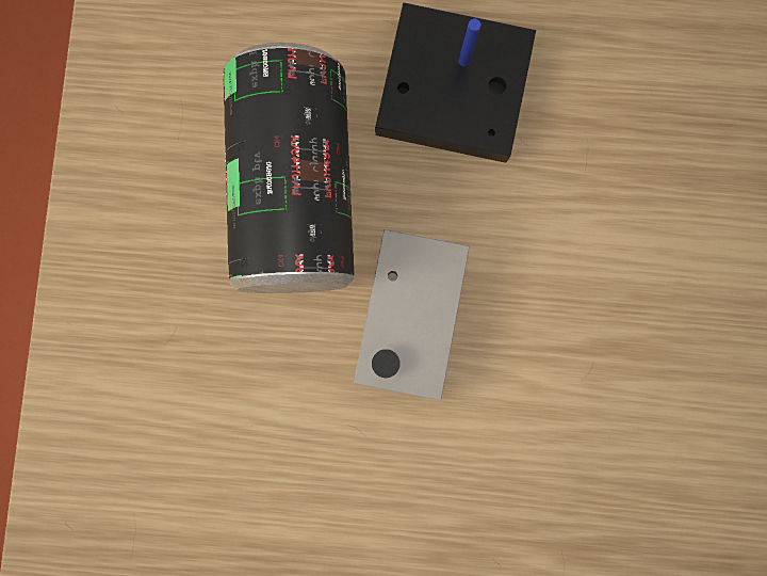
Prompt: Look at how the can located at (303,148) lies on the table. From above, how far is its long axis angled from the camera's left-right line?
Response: 87°.

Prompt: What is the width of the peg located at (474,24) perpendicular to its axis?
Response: 6mm.

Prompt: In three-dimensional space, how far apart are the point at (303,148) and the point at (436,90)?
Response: 100mm.

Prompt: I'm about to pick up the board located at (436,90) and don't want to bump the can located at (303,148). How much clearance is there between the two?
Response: 19mm.

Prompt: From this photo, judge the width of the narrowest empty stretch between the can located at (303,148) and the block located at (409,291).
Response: 12mm.

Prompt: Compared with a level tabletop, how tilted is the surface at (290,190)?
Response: 9°.

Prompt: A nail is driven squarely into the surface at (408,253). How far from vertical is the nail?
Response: 0°.

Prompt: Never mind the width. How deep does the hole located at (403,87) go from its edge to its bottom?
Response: 8mm.

